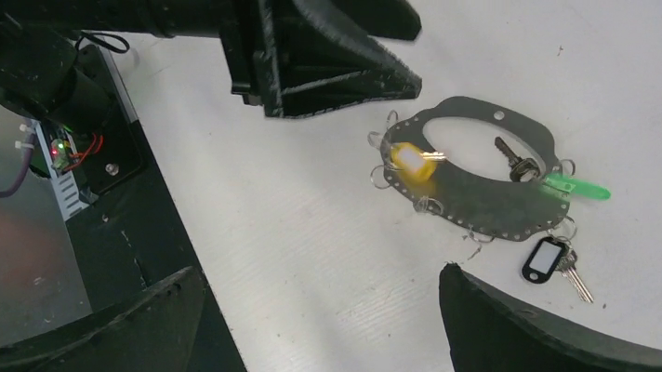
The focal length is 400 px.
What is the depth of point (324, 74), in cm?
19.2
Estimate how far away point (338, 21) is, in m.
0.18
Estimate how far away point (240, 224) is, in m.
0.40
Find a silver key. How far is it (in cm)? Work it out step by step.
Position in the image: (567, 269)
Edges: (564, 255), (581, 299)
Apparent size = sqrt((581 - 564)**2 + (299 - 255)**2) = 47 px
Physical size ~ 3.7 cm
Depth = focal length * physical size / apparent size = 400 * 3.7 / 47 = 31.5 cm
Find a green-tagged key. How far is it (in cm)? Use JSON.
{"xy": [564, 183], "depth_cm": 34.6}
